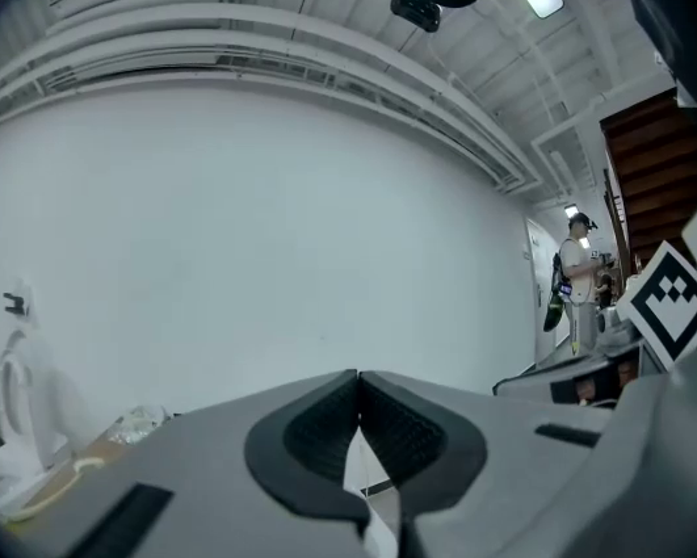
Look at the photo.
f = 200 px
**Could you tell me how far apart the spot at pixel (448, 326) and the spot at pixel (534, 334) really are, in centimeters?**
185.3 cm

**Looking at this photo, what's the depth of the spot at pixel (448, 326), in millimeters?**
1250 mm

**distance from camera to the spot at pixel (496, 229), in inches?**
68.4 in

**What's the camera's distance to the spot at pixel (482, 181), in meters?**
1.784 m

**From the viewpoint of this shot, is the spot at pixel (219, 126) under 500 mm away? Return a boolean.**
false

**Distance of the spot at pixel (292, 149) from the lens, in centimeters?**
98.8 cm

